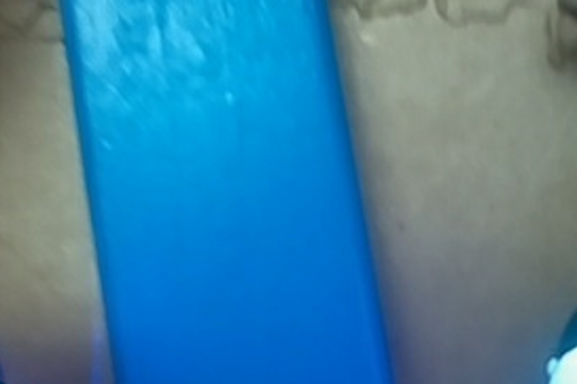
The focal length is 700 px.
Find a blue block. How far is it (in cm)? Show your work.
Pixel: (247, 334)
Edge pixels: (89, 202), (353, 158)
Size in pixels = √((353 − 89)² + (202 − 158)²) = 268 px
Physical size ≈ 2.9 cm
Distance from the camera = focal length × physical size / size in pixels = 700 × 2.9 / 268 = 7.6 cm
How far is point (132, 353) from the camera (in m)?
0.074
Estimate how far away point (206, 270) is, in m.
0.074
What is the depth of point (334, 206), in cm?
7.3
